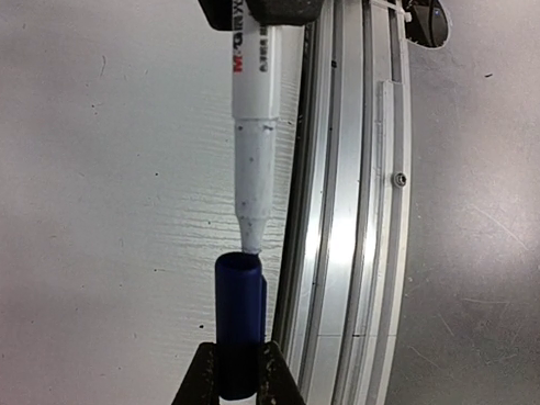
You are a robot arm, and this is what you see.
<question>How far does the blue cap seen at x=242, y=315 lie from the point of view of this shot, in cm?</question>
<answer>8.2 cm.</answer>
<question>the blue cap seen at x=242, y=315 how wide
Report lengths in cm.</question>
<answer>1.2 cm.</answer>
